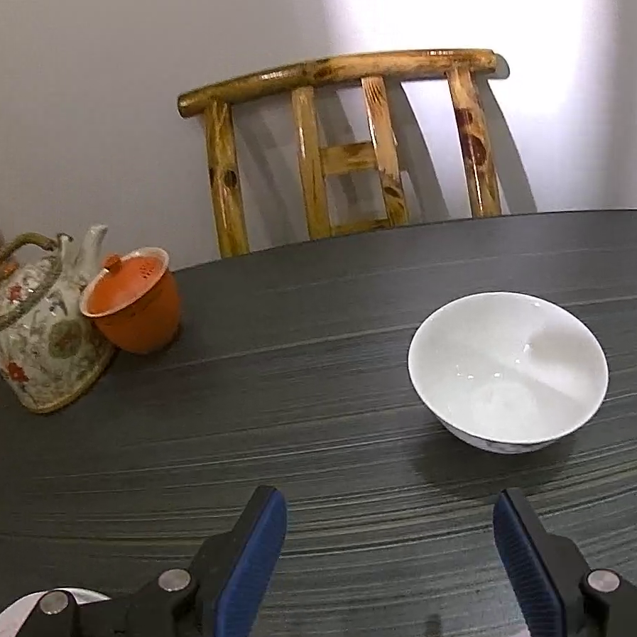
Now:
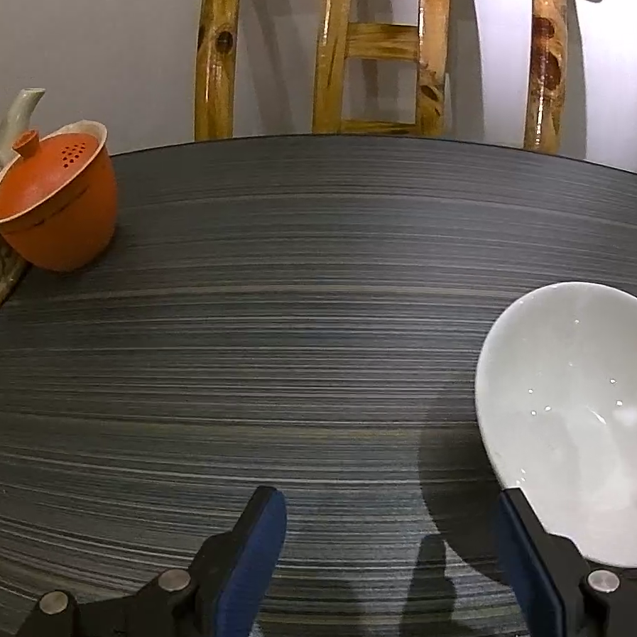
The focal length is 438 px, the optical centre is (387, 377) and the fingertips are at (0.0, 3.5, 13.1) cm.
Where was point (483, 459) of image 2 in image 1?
[446, 430]
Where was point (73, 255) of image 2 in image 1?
[151, 341]
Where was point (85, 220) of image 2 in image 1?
[160, 316]
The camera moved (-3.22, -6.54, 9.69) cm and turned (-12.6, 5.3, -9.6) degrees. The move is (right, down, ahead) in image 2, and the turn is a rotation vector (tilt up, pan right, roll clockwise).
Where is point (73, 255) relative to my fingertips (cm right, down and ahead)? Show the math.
In image 1: (151, 341)
Lens distortion: too large to triangulate
Depth by eye ≈ 19.8 cm
Right of the camera ≈ -18.2 cm
Down from the camera ≈ -7.1 cm
From the fingertips = (right, down, depth) - fingertips = (-18.2, -7.1, 19.8) - (0.0, 3.5, 13.1) = (-18.2, -10.6, 6.7) cm
Between the fingers? no
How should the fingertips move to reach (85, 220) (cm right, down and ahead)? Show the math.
In image 1: (160, 316)
Lens distortion: too large to triangulate
Depth by eye ≈ 18.6 cm
Right of the camera ≈ -16.6 cm
Down from the camera ≈ -8.6 cm
From the fingertips = (right, down, depth) - fingertips = (-16.6, -8.6, 18.6) - (0.0, 3.5, 13.1) = (-16.6, -12.1, 5.5) cm
Between the fingers? no
